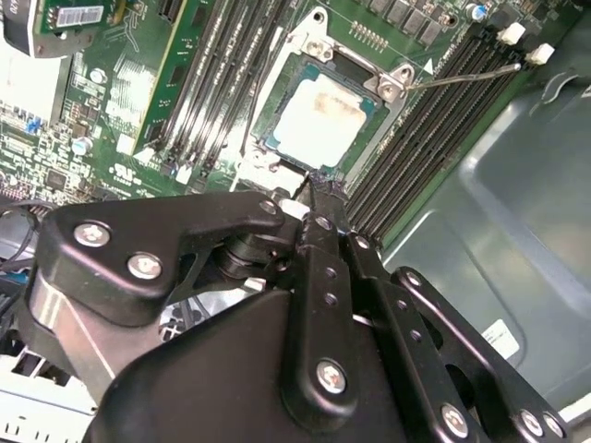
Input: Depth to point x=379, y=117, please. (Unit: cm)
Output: Maybe 21.3 cm.
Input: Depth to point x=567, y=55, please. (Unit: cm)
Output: Maybe 18.6 cm.
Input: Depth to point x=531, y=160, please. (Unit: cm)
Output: Maybe 18.5 cm.
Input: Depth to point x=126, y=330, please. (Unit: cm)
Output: Maybe 6.6 cm.
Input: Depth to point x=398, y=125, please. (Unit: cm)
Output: Maybe 21.6 cm.
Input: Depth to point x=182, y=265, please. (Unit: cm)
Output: Maybe 9.6 cm.
